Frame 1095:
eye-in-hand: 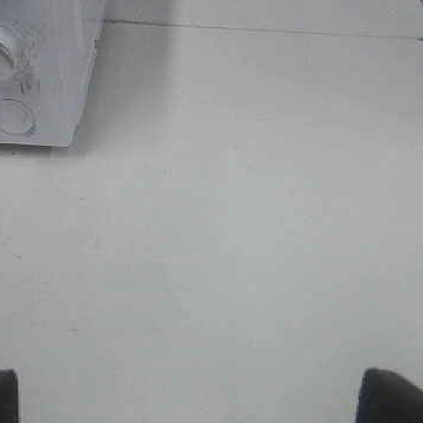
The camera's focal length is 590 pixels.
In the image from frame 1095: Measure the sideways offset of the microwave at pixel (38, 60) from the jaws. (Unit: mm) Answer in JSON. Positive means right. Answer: {"right_mm": -108}
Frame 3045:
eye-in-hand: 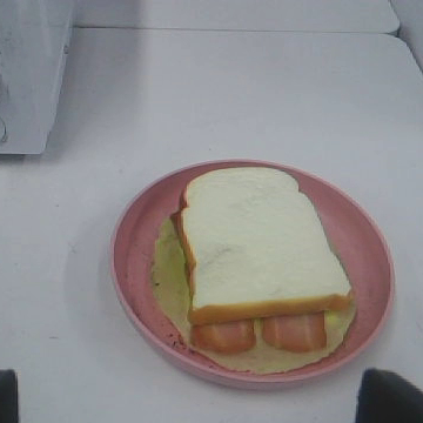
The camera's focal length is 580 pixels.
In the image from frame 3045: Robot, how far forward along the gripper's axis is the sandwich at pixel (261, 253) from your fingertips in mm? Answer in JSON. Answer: {"estimate_mm": 270}
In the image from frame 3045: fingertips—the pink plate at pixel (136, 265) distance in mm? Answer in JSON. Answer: {"estimate_mm": 321}
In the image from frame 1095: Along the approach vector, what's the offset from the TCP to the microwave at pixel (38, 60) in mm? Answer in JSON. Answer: {"estimate_mm": 377}
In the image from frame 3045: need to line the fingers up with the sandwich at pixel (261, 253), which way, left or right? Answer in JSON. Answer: {"estimate": "right"}
